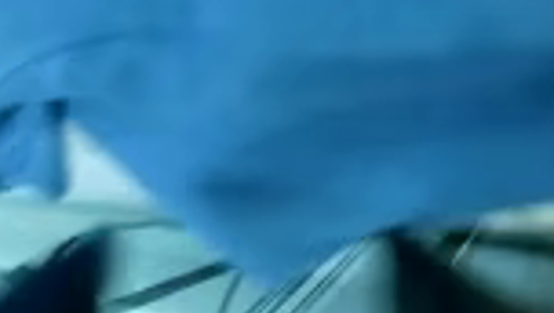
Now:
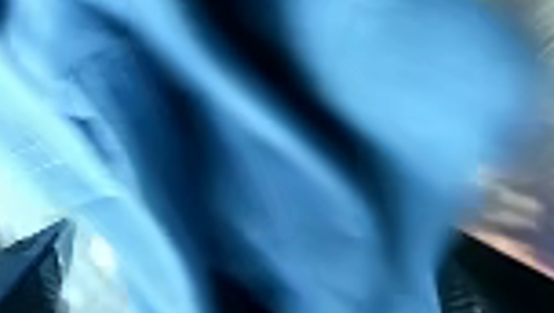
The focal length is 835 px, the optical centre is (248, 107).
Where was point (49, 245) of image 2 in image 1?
on the gripper
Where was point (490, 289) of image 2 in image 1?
on the gripper
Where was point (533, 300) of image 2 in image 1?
on the gripper
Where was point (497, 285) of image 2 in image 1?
on the gripper
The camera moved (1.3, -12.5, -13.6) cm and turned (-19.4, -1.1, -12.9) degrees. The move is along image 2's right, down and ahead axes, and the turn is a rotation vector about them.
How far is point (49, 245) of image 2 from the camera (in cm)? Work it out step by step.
Match in image 1: it moves with the camera, so can't triangulate
Depth ≈ 18.4 cm
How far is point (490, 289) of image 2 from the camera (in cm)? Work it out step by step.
Match in image 1: it moves with the camera, so can't triangulate
Depth ≈ 15.8 cm
